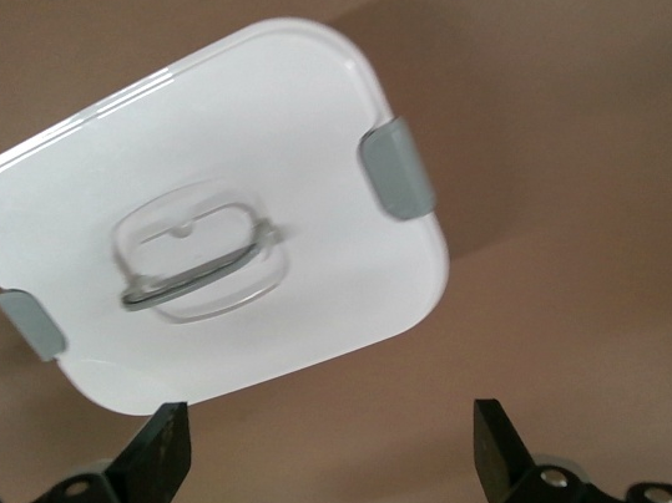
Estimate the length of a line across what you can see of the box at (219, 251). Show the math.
Real span ≈ 24.2 cm
Opposite edges: (136, 82), (280, 375)
Span in the image = √((280 - 136)² + (375 - 82)²) = 326 px
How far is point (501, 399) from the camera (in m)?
0.57
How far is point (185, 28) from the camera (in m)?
0.44
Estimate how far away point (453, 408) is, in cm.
57.9
